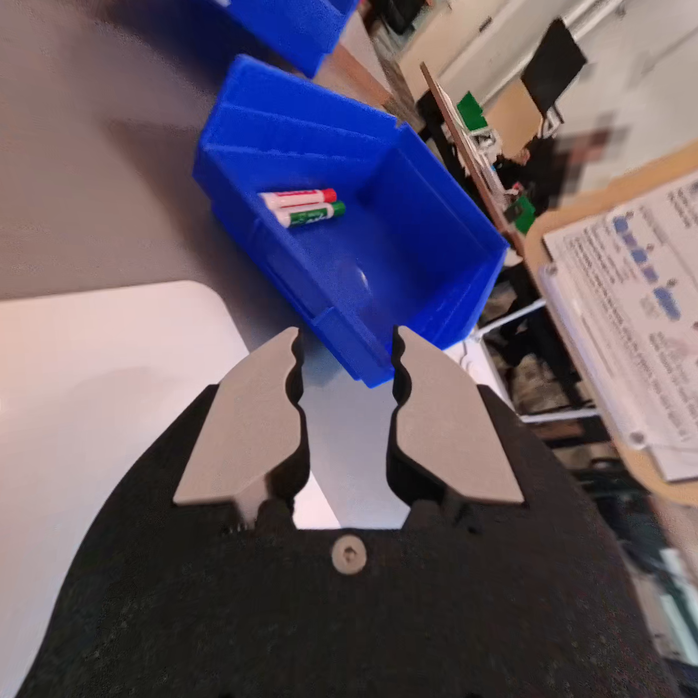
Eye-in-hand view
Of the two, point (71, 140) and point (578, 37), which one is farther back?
point (578, 37)
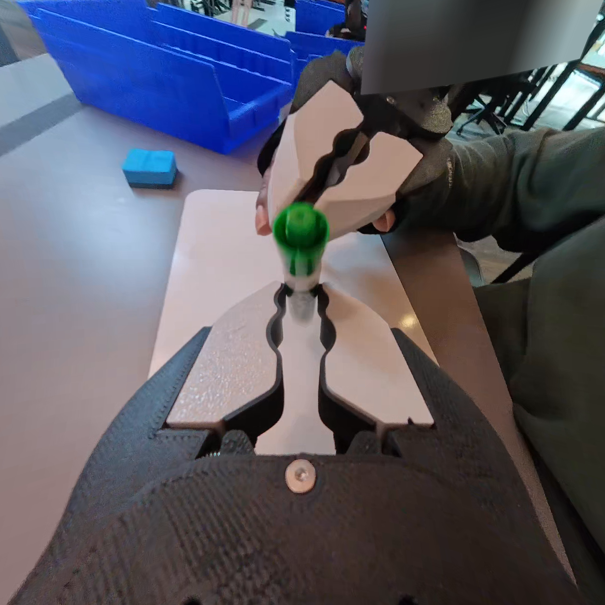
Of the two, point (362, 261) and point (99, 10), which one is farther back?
point (99, 10)
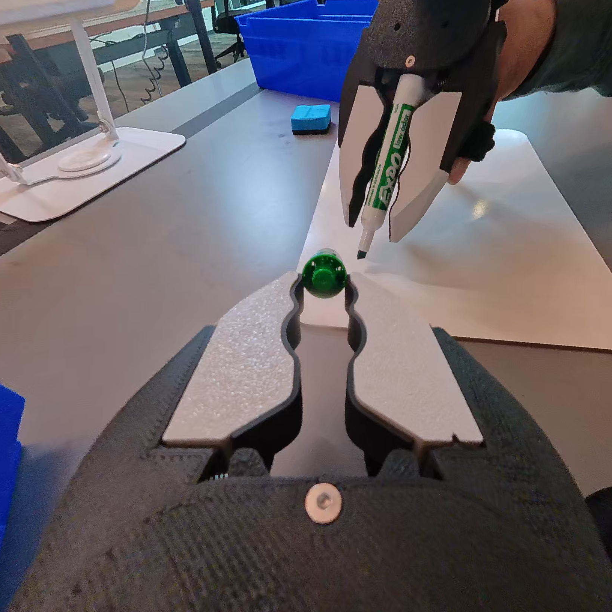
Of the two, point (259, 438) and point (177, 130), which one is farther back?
point (177, 130)
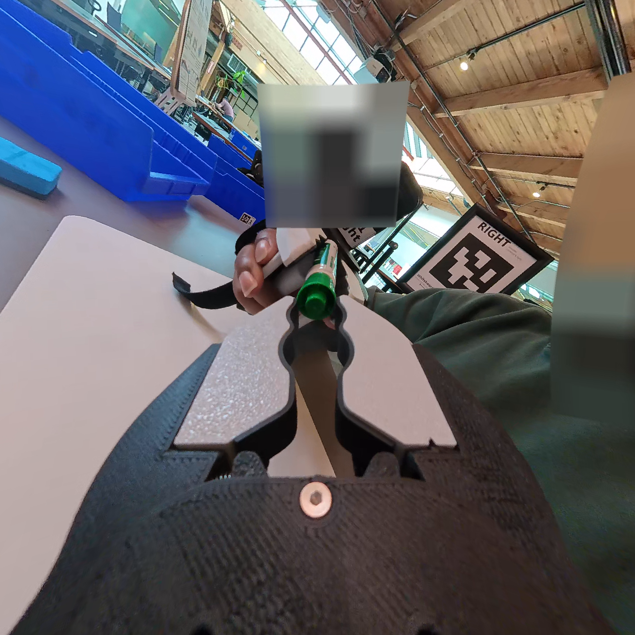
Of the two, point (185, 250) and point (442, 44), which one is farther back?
point (442, 44)
